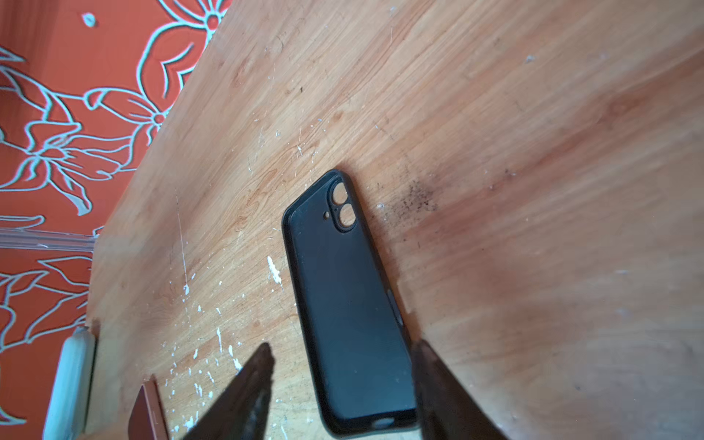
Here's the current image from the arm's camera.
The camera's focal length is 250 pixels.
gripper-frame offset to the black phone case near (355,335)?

Right 6 millimetres, down 45 millimetres, forward 45 millimetres

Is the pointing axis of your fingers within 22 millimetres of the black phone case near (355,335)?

Nope

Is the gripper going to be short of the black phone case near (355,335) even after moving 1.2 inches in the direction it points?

Yep

